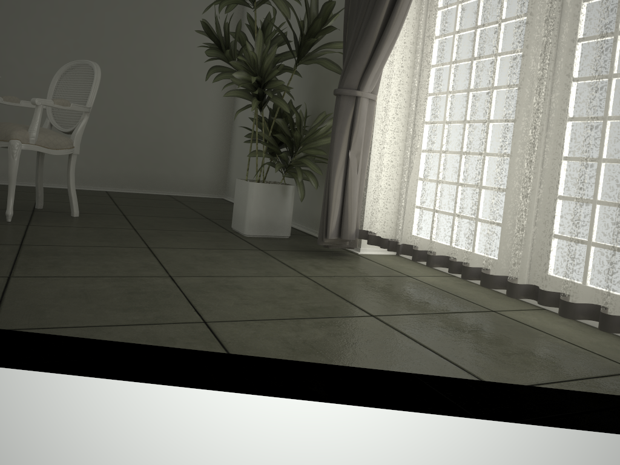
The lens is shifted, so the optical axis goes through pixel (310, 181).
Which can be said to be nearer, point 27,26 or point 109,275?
point 109,275

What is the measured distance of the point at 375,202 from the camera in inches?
118

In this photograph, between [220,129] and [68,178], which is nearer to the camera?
[68,178]

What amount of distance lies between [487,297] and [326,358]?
121 cm

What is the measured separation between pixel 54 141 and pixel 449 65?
2.38 meters

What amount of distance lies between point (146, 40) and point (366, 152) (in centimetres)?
339

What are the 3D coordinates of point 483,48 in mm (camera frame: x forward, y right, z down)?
(2325, 754, -579)

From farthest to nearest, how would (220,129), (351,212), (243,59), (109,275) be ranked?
(220,129) → (243,59) → (351,212) → (109,275)

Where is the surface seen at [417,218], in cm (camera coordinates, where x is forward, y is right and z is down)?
(261, 52, 18)

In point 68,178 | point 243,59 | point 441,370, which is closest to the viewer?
point 441,370

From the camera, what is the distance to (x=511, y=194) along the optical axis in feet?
6.99

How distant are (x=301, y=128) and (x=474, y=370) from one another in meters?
2.20

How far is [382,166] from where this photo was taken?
117 inches

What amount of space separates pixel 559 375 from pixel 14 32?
527 cm

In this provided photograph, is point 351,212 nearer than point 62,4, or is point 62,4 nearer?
point 351,212

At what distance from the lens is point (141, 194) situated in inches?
214

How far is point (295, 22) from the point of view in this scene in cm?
448

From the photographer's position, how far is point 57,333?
4.77ft

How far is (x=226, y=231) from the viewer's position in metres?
3.57

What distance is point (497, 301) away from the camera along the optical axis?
7.79ft

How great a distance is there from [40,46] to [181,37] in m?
1.34

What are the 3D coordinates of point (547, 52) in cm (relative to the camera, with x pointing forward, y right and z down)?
(197, 88, -48)

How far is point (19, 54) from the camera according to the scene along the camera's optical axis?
503 centimetres
